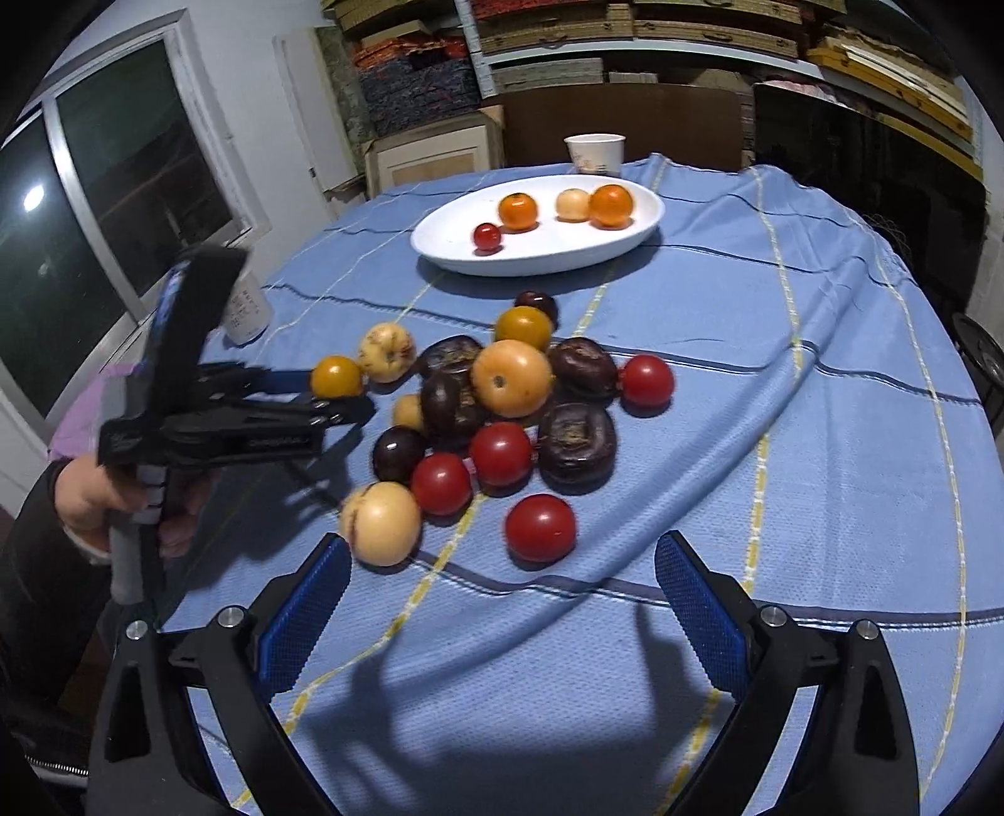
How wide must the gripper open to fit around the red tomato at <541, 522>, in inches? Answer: roughly 1.1 in
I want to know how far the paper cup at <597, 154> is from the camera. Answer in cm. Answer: roughly 37.9 cm
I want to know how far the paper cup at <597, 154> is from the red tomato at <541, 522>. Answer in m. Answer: roughly 0.448 m
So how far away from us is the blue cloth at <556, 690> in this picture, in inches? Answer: roughly 5.0 in
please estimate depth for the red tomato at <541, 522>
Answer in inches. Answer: roughly 5.9 in
